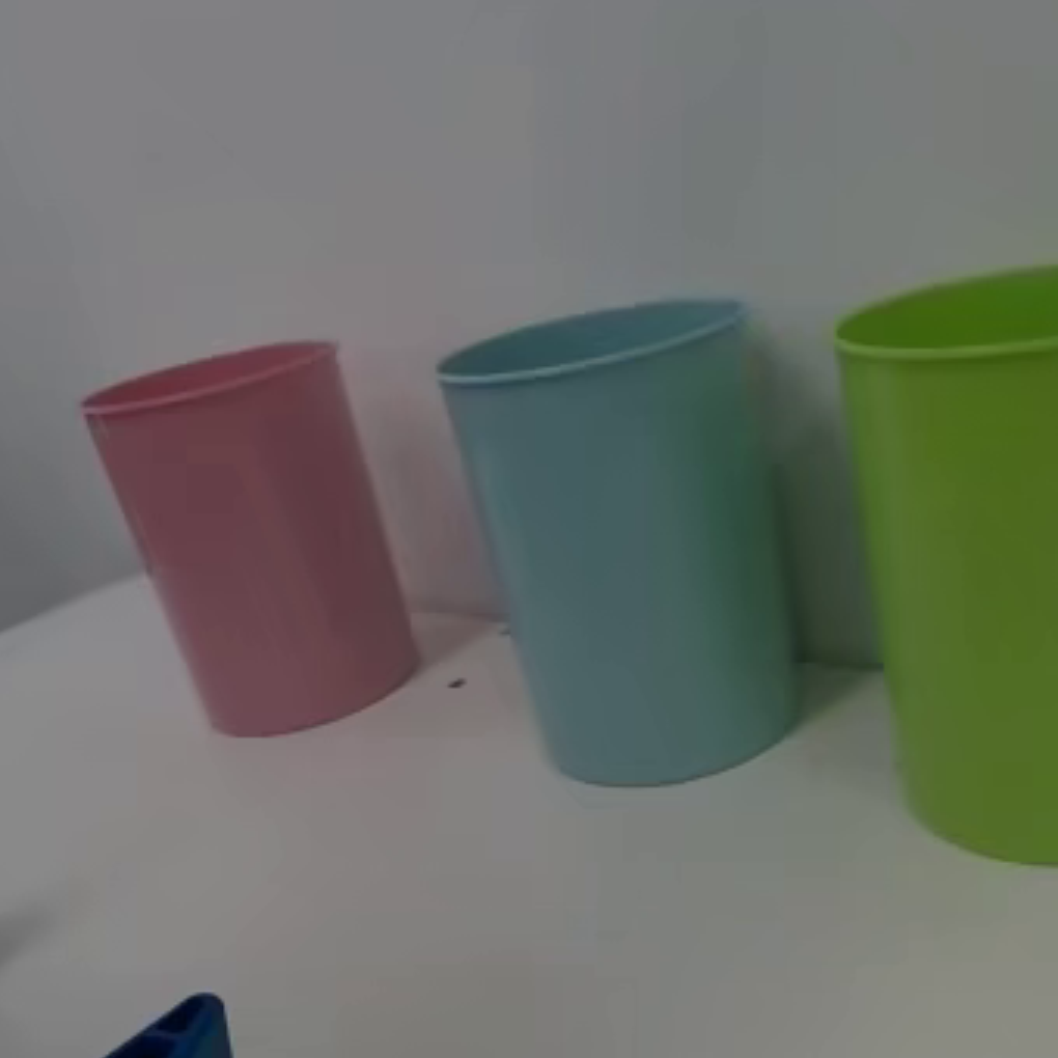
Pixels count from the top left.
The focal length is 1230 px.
What's the minimum gripper opening that fits around the light blue bin at (630, 543)?
Answer: 14.3 centimetres
What's the minimum gripper opening that fits around the pink bin at (247, 536)?
Answer: 14.2 centimetres
How long does the light blue bin at (630, 543) measure from end to end?
Answer: 25.3 centimetres
In terms of depth, which comes first from the camera: the lime green bin at (1050, 555) or the light blue bin at (630, 543)?
Answer: the lime green bin
